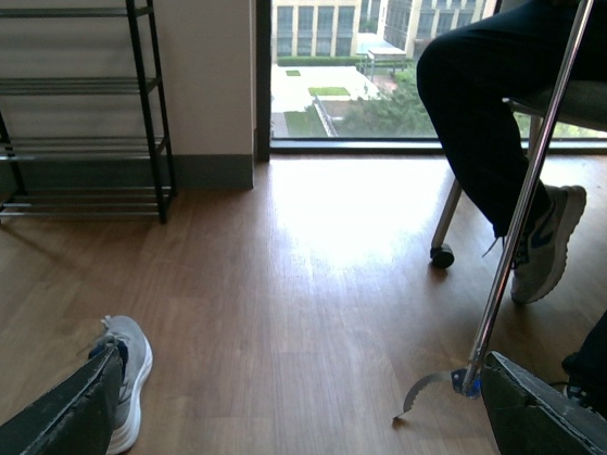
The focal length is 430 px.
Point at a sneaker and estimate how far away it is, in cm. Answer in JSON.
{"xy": [542, 250], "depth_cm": 87.2}
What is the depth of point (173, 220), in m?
1.240
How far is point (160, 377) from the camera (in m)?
0.758
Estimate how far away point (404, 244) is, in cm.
114.3
